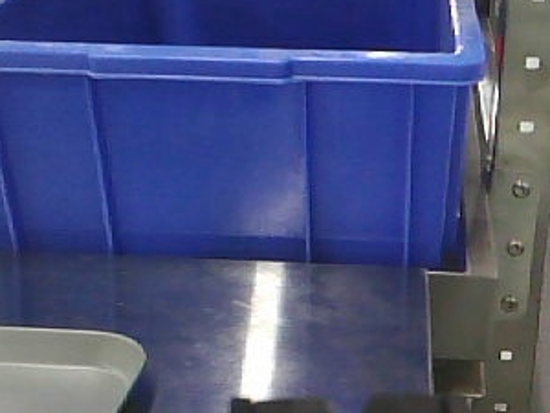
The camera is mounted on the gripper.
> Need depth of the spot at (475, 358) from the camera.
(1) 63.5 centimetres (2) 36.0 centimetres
1
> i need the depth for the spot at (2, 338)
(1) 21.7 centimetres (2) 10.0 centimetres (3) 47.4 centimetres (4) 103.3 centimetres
3
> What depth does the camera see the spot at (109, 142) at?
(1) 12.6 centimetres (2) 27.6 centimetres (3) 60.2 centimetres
3
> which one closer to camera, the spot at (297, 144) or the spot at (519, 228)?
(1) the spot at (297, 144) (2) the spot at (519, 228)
1
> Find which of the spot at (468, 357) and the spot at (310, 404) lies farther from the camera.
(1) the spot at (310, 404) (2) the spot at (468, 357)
2
